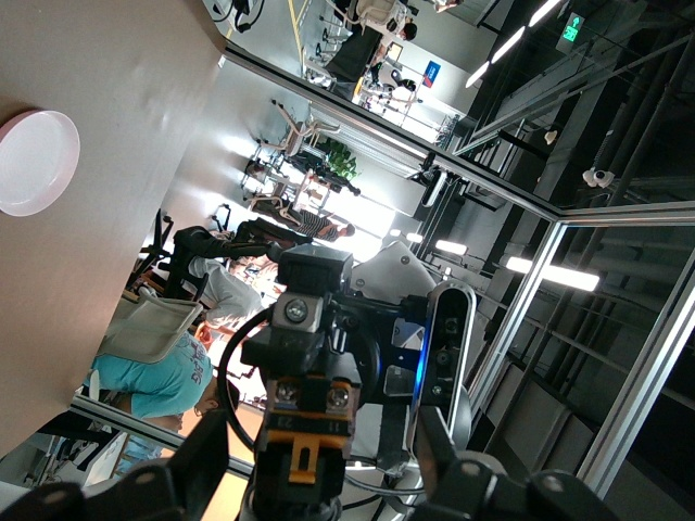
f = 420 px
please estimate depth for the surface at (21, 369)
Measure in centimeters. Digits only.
92.0
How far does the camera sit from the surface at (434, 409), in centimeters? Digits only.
14.9
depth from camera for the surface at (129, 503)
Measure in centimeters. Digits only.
10.0
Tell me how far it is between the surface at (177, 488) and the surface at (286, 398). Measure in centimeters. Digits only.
11.2
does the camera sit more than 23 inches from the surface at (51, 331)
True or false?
True.
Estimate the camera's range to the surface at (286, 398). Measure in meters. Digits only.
0.225
